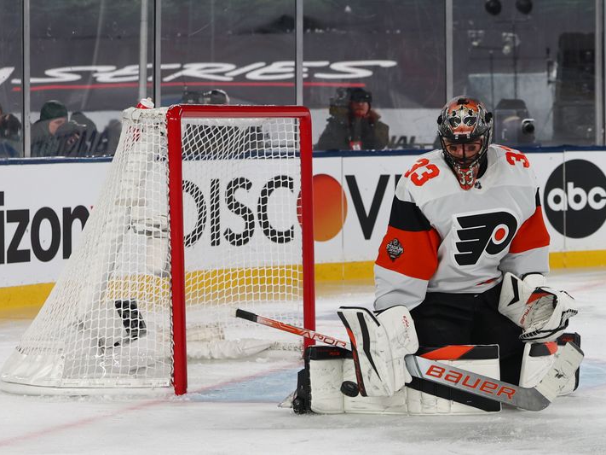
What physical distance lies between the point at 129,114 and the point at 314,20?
8.32 m

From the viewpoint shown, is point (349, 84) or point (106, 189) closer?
point (106, 189)

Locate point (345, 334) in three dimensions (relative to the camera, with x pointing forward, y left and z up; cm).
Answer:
(1112, -18, -46)

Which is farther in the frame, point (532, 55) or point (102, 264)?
point (532, 55)

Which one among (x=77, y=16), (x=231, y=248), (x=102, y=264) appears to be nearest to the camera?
(x=102, y=264)

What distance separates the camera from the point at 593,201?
16.3 metres

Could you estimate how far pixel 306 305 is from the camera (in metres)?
9.53

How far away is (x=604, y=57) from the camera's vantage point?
58.0 feet

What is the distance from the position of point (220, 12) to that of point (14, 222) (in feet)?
14.6

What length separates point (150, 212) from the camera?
8869 millimetres

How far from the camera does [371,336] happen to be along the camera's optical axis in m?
7.14

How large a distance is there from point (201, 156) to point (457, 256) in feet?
9.64

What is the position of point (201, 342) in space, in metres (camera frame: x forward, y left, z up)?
(9.81, 0.39, -0.44)

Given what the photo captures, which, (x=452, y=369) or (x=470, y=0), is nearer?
(x=452, y=369)

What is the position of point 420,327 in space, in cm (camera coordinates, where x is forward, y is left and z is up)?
(769, -35, -30)

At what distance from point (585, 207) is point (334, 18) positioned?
7.37 feet

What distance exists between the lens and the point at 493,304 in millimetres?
7834

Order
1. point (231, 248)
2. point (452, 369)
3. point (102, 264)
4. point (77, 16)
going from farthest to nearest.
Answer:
point (77, 16), point (231, 248), point (102, 264), point (452, 369)

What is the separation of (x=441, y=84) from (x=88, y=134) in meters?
3.13

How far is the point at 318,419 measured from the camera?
7.43m

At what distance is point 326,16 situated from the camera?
17.2 metres

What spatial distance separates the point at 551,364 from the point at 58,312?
6.02 ft

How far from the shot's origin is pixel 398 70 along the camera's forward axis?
17717 millimetres
